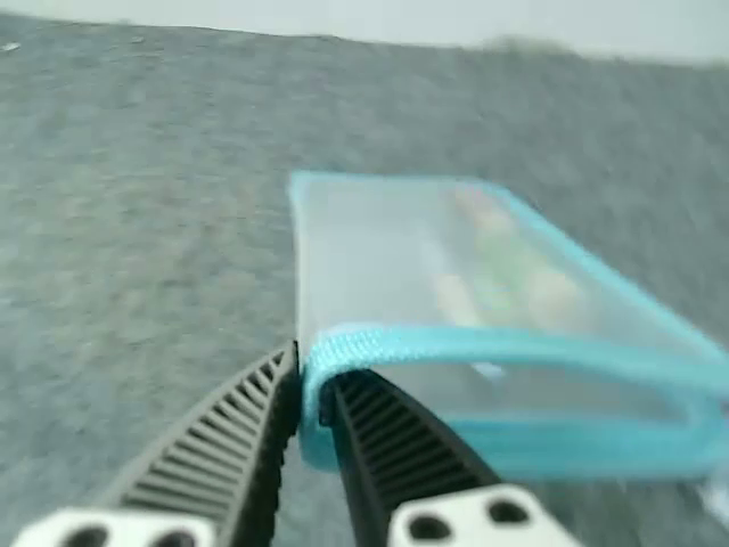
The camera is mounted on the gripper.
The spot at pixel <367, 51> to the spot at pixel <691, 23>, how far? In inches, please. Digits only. 8.6
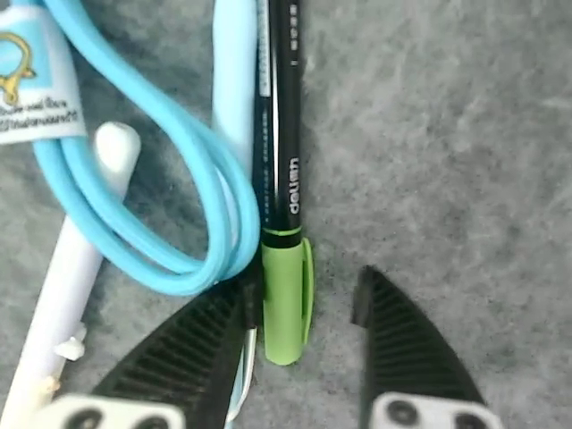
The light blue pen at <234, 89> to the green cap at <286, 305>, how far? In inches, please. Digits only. 2.4
